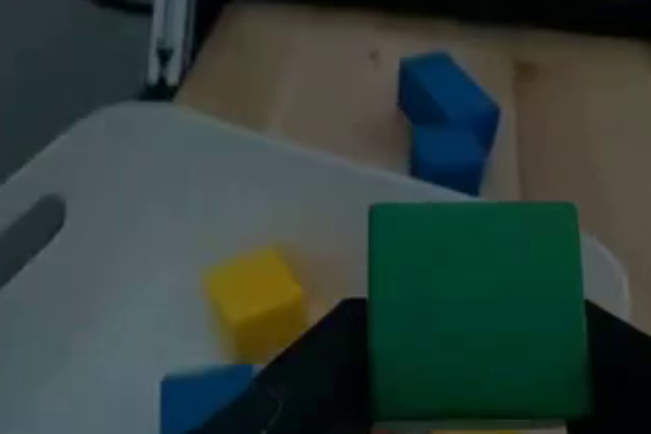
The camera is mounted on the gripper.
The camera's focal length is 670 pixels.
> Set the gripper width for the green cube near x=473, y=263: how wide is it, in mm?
27 mm
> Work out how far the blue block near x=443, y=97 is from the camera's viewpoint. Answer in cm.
35.2 cm
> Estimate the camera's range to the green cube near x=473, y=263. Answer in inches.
3.4 in
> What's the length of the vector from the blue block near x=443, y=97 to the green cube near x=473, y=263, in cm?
27.5 cm
